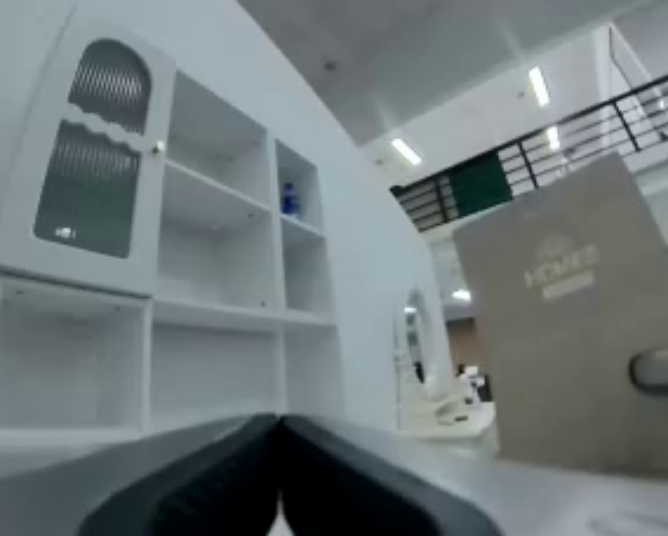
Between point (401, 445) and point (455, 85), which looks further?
point (455, 85)

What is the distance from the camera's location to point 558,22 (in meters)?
3.98

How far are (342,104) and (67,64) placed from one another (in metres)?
4.91

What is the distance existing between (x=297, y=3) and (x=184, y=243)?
3852mm

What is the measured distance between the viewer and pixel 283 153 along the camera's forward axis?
127.9 centimetres

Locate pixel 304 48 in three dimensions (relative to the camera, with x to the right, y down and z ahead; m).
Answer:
(-0.299, -2.836, 4.091)

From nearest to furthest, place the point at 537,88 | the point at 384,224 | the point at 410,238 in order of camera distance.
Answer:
the point at 384,224 → the point at 410,238 → the point at 537,88

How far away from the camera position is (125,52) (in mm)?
688

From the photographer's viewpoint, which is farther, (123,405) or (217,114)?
(217,114)

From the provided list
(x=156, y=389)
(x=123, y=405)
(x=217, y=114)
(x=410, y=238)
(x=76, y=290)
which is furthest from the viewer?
(x=410, y=238)

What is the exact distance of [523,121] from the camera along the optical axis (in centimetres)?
491.0

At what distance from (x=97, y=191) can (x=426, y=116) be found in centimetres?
572.0

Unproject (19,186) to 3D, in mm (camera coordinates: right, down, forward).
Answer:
(-524, -133, 446)

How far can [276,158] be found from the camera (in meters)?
1.29

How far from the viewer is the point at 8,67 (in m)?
0.60

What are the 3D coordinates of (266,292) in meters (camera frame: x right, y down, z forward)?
(-0.194, 0.074, 1.023)

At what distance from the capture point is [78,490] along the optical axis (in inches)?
2.18

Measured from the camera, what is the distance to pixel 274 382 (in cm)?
126.7

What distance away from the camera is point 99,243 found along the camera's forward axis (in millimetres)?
567

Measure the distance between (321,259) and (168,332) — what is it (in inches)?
23.96

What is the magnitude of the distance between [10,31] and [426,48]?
4.87 metres

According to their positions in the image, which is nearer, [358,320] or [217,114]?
[217,114]

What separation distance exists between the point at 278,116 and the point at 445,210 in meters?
3.90
